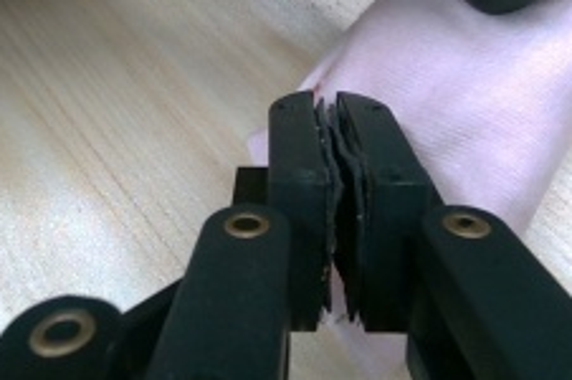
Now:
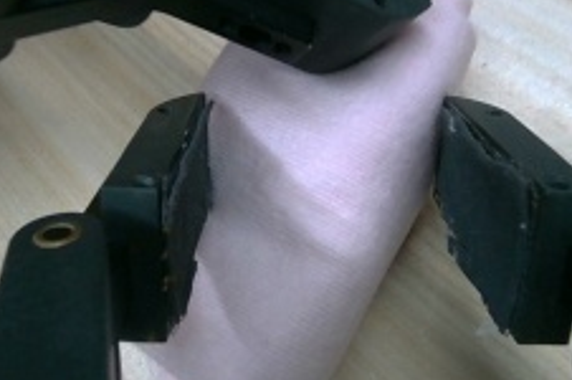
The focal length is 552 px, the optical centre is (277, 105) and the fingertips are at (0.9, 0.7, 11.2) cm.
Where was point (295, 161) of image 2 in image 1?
[480, 87]
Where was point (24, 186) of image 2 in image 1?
[132, 97]
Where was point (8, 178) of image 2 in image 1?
[115, 88]
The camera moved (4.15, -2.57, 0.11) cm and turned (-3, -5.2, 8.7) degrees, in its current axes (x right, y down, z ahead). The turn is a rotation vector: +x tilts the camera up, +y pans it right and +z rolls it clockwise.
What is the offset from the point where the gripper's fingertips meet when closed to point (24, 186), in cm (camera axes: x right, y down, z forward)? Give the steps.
In image 1: (132, 97)
Lens distortion: small
Corrected for the turn = (132, 97) rotated by (3, 5.2, -8.7) degrees = (182, 86)
Shift in x = 182 - 24 = 158 px
Pixels from centre = 182 - 277 = -95 px
Depth = (focal length · move right - pixels from centre · move ahead) / shift = (552 · 4.15 - (-95) · 0.11) / 158 = (2290.8 - (-10.45)) / 158 = 2301.25 / 158 = 14.6 cm
Right of the camera = (x - centre x) · depth / focal length = (24 - 277) · 14.6 / 552 = -6.7 cm
Down from the camera = (y - centre y) · depth / focal length = (186 - 105) · 14.6 / 552 = 2.1 cm
From the fingertips = (right, down, depth) - fingertips = (-6.7, 2.1, 14.6) - (0.9, 0.7, 11.2) = (-7.6, 1.4, 3.4) cm
Is that point where the fingertips would close? no
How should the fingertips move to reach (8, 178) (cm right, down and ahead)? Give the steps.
In image 1: (115, 88)
Lens distortion: small
Corrected for the turn = (115, 88) rotated by (3, 5.2, -8.7) degrees = (165, 80)
Shift in x = 165 - 8 = 157 px
Pixels from centre = 165 - 277 = -112 px
Depth = (focal length · move right - pixels from centre · move ahead) / shift = (552 · 4.15 - (-112) · 0.11) / 157 = (2290.8 - (-12.32)) / 157 = 2303.12 / 157 = 14.7 cm
Right of the camera = (x - centre x) · depth / focal length = (8 - 277) · 14.7 / 552 = -7.2 cm
Down from the camera = (y - centre y) · depth / focal length = (178 - 105) · 14.7 / 552 = 1.9 cm
From the fingertips = (right, down, depth) - fingertips = (-7.2, 1.9, 14.7) - (0.9, 0.7, 11.2) = (-8.1, 1.2, 3.5) cm
Is that point where the fingertips would close? no
